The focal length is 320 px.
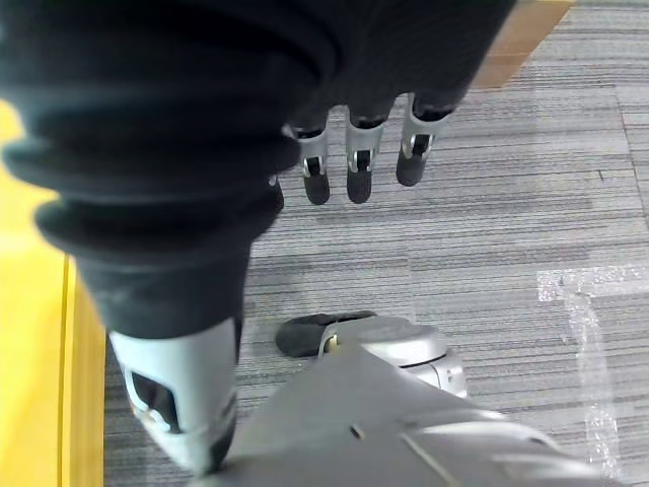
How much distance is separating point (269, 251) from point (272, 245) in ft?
0.041

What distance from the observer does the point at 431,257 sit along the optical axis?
23.23 inches

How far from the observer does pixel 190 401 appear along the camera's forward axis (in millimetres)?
68

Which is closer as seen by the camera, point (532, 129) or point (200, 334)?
point (200, 334)

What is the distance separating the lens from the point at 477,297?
58.2 cm

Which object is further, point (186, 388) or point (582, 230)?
point (582, 230)

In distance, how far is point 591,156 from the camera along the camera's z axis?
62.1cm

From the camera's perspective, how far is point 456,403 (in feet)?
0.483

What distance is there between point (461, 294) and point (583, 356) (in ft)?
0.794

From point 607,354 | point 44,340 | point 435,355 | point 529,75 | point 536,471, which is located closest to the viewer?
point 536,471

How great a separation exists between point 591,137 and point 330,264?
0.573 meters

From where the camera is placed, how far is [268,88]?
53 mm

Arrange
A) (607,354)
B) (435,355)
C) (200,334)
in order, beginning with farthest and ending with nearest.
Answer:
(607,354)
(435,355)
(200,334)

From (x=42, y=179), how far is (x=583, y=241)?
0.783 m

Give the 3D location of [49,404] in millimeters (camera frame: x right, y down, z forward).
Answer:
(-293, 164, 359)

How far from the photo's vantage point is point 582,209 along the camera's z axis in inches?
23.93

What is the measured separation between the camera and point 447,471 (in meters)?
0.098

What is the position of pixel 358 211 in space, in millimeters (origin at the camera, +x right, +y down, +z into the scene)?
(92, -88, 599)

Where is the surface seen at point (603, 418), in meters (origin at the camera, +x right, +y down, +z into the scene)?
(0.523, 0.284, 0.562)

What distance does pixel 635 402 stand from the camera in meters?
0.567

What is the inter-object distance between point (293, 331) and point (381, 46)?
50.0cm

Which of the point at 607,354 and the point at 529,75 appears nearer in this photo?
the point at 607,354

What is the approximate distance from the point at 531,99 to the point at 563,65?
0.352 feet
